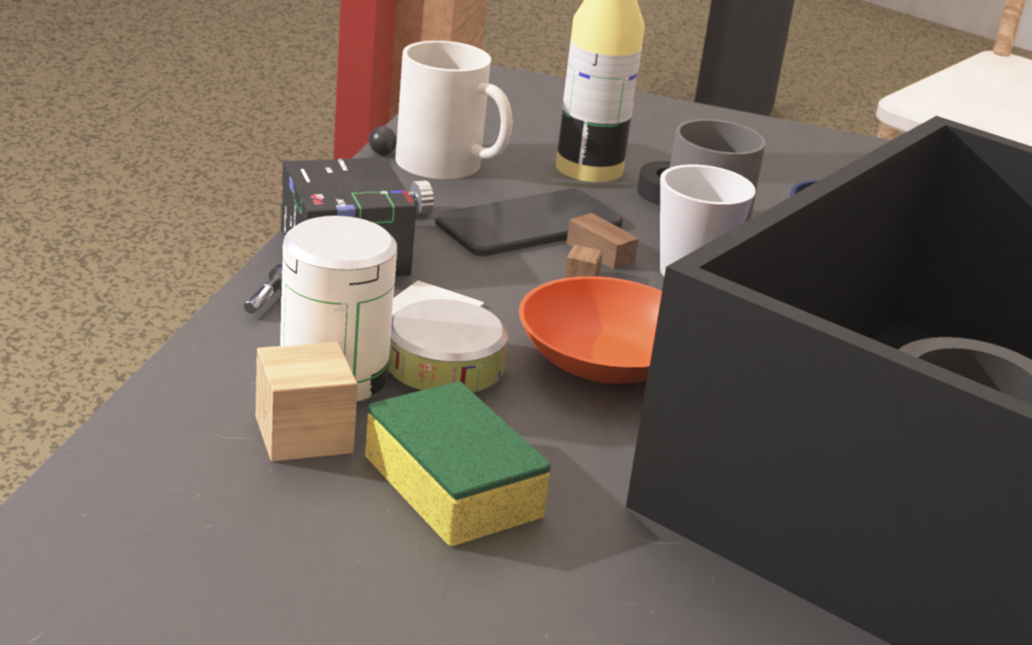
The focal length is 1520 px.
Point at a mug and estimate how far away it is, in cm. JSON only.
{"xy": [447, 110], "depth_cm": 133.7}
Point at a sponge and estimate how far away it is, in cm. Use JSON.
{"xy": [456, 462], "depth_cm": 90.5}
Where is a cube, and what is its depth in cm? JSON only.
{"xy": [305, 401], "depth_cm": 94.2}
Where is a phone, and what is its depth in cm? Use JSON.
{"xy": [520, 221], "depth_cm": 128.8}
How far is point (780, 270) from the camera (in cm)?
97.5
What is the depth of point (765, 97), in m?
3.242
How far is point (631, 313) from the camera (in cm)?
114.6
